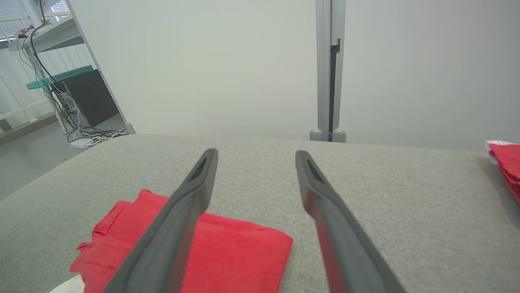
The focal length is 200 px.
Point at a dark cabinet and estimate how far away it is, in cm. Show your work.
Pixel: (90, 97)
Edges: (74, 75), (98, 123)
Size in pixels = sqrt((98 - 74)^2 + (123 - 75)^2) = 54 px
Actual size: about 46.0 cm
Depth = focal length * actual size / size in pixels = 200 * 46.0 / 54 = 170.4 cm
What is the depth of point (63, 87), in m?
1.67
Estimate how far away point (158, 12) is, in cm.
65.7
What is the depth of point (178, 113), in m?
0.88
